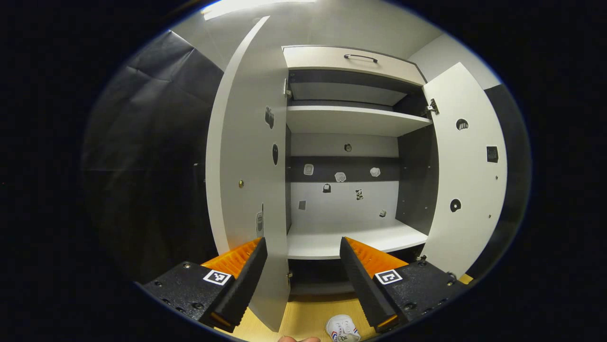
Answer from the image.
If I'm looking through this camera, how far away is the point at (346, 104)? About 57.2 centimetres from the camera.
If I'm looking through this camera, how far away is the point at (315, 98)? About 57.6 centimetres from the camera.
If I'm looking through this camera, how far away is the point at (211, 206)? About 10.5 centimetres from the camera.
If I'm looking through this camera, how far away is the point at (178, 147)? About 51.9 centimetres from the camera.
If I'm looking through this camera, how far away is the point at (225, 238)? About 10.5 centimetres from the camera.
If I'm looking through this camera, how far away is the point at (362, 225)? About 54.1 centimetres from the camera.
